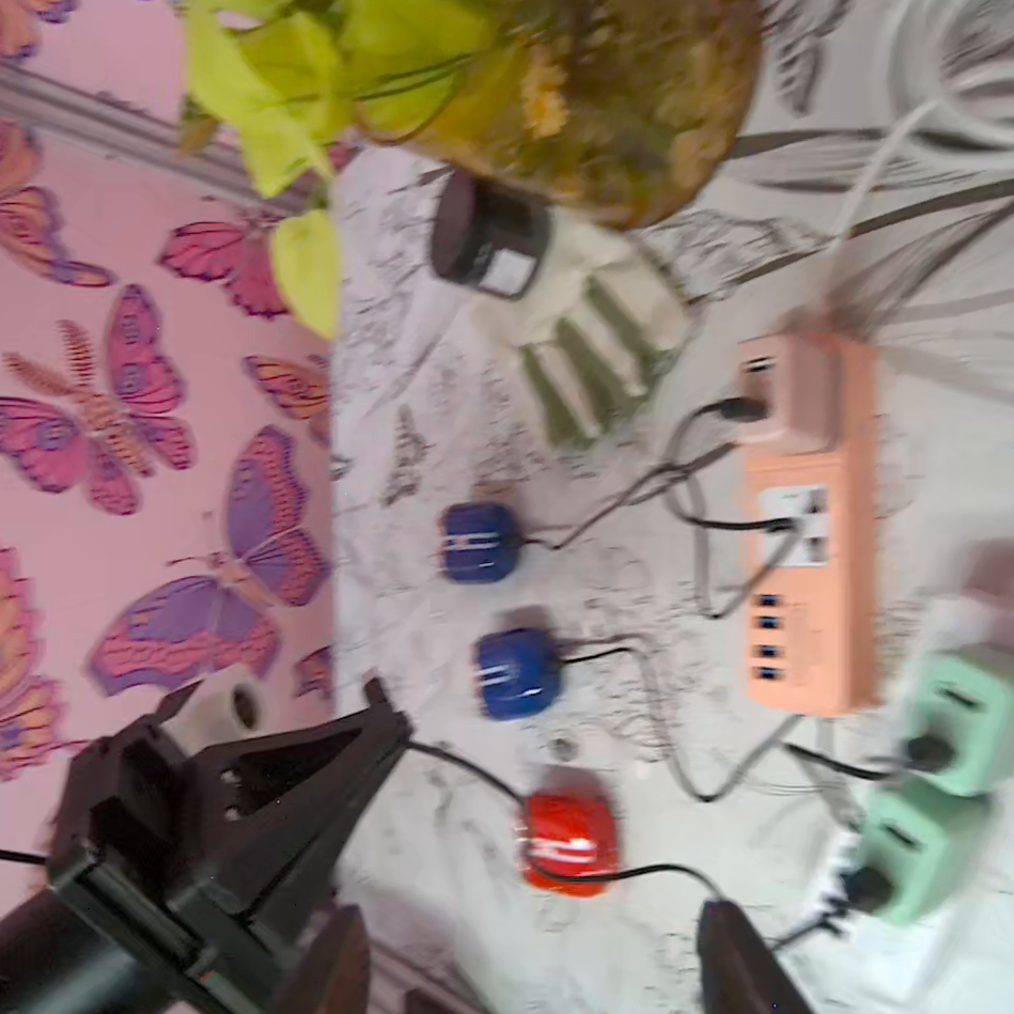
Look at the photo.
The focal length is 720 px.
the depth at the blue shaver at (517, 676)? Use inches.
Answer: 18.4 inches
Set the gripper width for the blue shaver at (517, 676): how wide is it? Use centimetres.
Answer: 6.1 centimetres
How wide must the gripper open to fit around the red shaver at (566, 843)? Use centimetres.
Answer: 5.8 centimetres
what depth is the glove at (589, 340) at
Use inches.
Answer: 17.8 inches
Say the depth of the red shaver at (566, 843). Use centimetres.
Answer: 42.8 centimetres
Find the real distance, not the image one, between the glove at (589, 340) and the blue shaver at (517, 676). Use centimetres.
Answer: 20.5 centimetres
